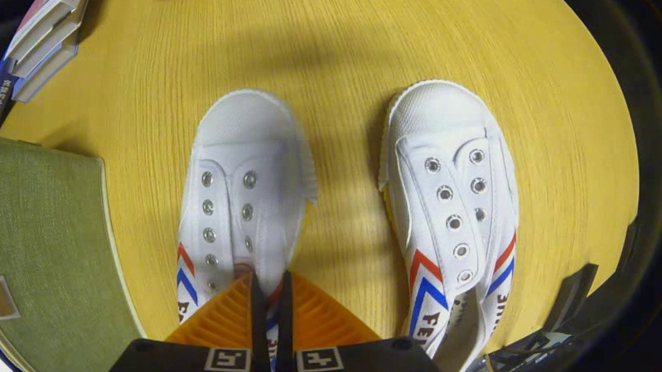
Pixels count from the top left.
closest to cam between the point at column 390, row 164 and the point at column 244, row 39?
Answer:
The point at column 390, row 164.
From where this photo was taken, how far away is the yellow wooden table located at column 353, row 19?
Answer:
7.4 inches.
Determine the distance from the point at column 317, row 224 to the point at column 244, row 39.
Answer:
7.4 inches.
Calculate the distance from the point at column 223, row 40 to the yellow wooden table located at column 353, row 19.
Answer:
4.6 inches.
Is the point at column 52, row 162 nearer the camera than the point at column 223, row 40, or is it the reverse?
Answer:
The point at column 52, row 162.
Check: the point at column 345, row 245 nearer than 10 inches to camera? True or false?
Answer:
True.
